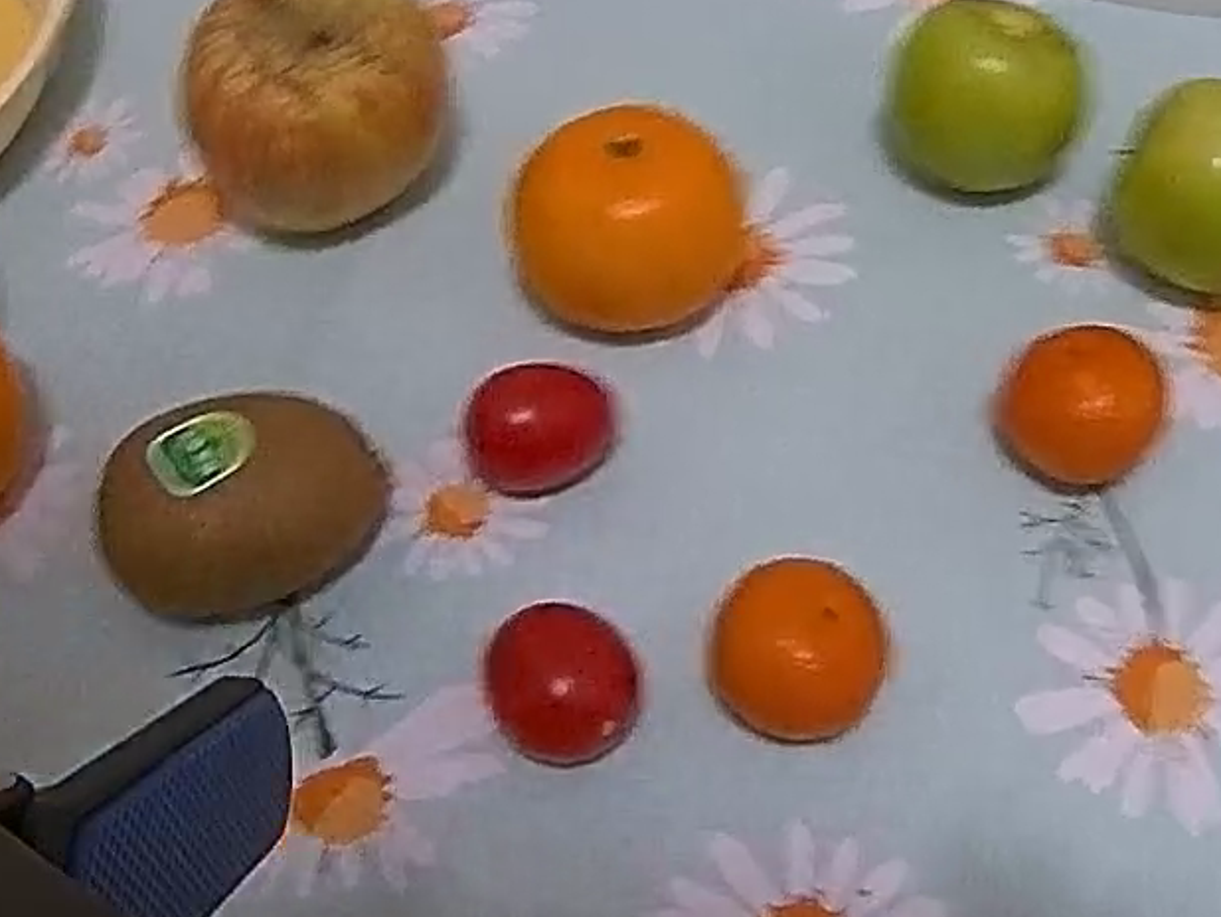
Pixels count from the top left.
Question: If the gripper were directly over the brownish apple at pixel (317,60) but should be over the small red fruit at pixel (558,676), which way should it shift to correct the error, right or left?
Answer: right

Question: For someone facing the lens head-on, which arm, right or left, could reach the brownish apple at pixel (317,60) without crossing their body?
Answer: right

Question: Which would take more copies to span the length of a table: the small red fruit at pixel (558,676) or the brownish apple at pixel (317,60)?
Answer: the small red fruit

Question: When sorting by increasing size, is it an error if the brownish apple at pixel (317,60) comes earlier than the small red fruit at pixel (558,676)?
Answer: yes

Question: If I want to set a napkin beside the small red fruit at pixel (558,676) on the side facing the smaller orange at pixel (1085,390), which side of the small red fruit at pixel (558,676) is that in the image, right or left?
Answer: right

